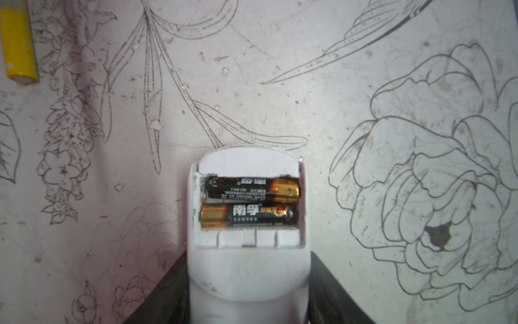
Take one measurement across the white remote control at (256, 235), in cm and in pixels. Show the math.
Actual span ≈ 5.4 cm
Edges: (187, 235), (309, 235)
Apparent span = 309 - 187 = 122 px
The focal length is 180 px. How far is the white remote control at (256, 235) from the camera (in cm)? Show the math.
Distance from the camera = focal length × actual span / apparent span = 180 × 5.4 / 122 = 8.0 cm
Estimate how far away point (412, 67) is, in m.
0.10
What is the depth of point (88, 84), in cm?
9.8
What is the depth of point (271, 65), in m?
0.10
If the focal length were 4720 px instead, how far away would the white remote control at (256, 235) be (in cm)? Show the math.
Distance from the camera = focal length × actual span / apparent span = 4720 × 5.4 / 122 = 208.9 cm
